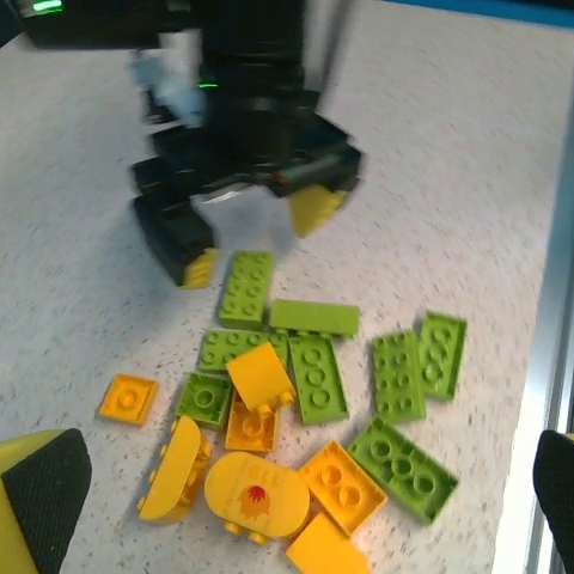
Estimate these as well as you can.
> Suppose the robot is aiming for the orange lego at <130, 395> but is positioned above the green brick at <396, 463> by mistake. To fix this, should it move right or left?
left
> Should I advise someone starting from the green brick at <396, 463> to search to the right in the image for the orange lego at <130, 395>?
no
